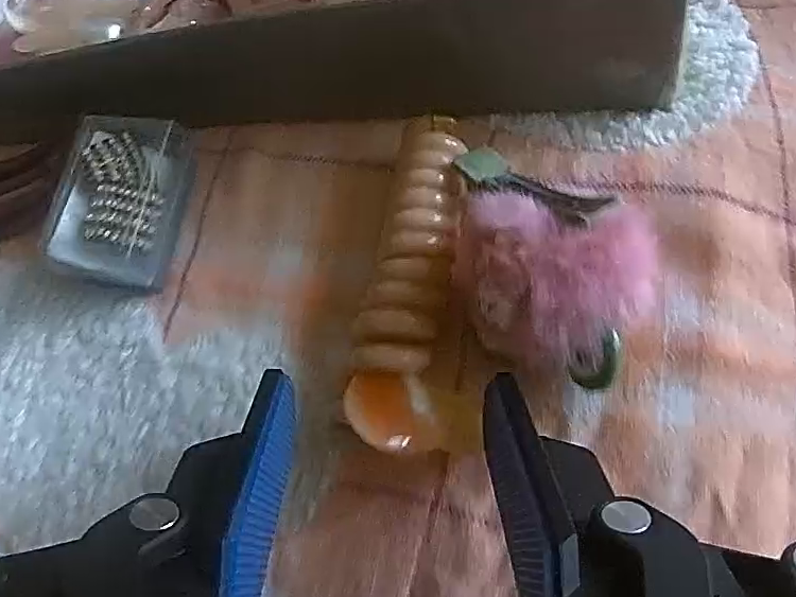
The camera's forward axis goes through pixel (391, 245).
> What is the position of the pink pompom expressed in the camera frame? Axes: x right, y up, z backward. Answer in m.
(0.027, -0.009, -0.113)
